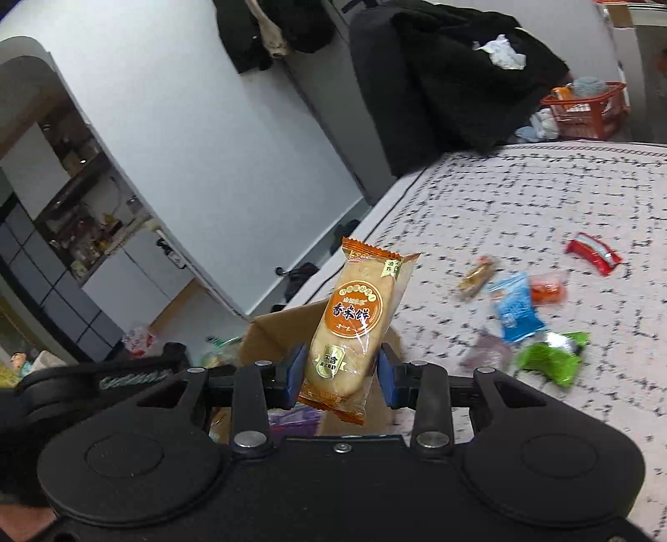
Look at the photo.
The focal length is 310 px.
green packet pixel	(552, 355)
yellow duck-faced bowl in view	no
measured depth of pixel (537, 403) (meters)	0.067
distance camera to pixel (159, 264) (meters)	2.137
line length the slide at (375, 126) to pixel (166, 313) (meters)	slide not visible
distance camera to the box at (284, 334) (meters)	0.339
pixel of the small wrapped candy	(477, 275)
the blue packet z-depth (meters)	0.246
